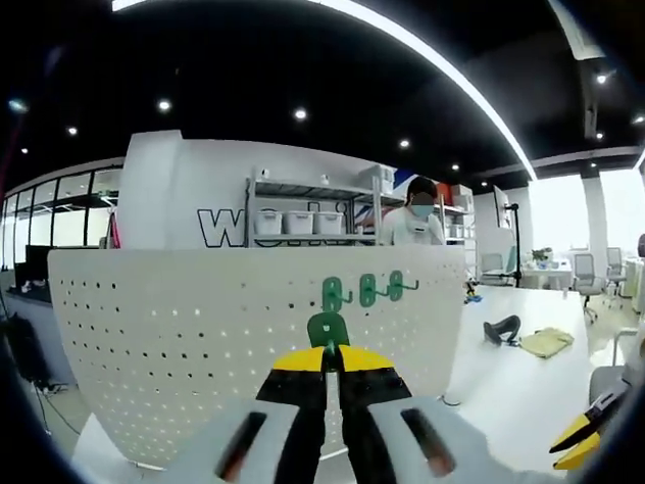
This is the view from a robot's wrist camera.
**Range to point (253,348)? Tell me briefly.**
About 21.0 centimetres.

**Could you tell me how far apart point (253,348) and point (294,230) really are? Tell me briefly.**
Close to 205.9 centimetres.

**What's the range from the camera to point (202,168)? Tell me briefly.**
Approximately 227.5 centimetres.

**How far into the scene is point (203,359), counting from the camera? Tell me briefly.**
18.5 centimetres, roughly.

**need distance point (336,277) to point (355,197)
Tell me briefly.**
Approximately 285.4 centimetres.

